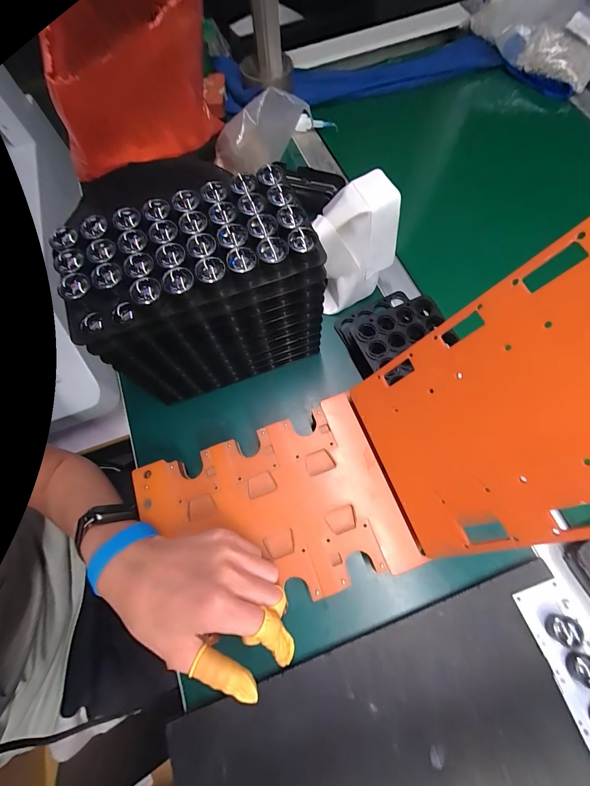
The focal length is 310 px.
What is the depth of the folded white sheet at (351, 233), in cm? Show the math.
Edge pixels: (381, 170), (324, 314)
Real span ≈ 17.5 cm
Span in pixels = √((381 − 324)² + (314 − 170)²) = 155 px
Depth = focal length × real span / span in pixels = 310 × 17.5 / 155 = 35.0 cm
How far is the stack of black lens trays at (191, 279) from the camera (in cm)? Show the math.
Edge pixels: (54, 269), (325, 269)
Real span ≈ 26.3 cm
Span in pixels = 325 − 54 = 271 px
Depth = focal length × real span / span in pixels = 310 × 26.3 / 271 = 30.1 cm
